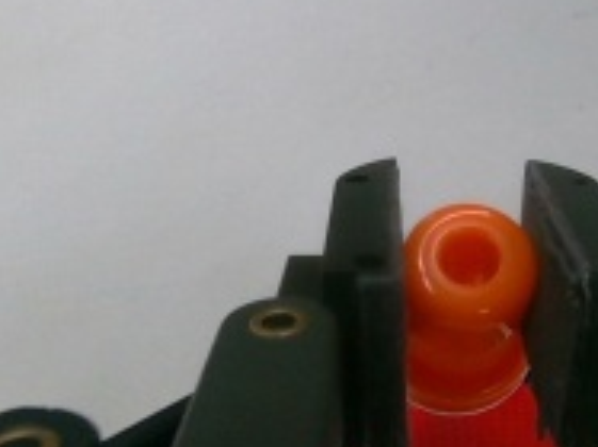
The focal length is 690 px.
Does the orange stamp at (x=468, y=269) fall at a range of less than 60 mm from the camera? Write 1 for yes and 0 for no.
0
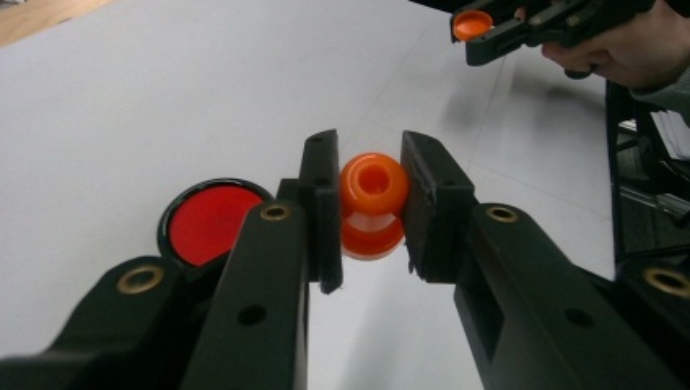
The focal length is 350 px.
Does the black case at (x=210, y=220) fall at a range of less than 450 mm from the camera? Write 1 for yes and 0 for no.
1
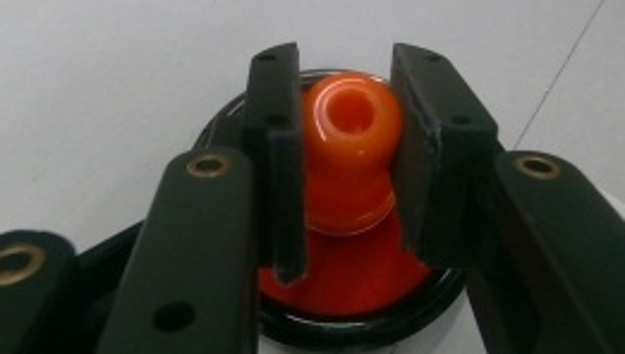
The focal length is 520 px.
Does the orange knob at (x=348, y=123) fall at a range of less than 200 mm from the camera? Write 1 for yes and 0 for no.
1
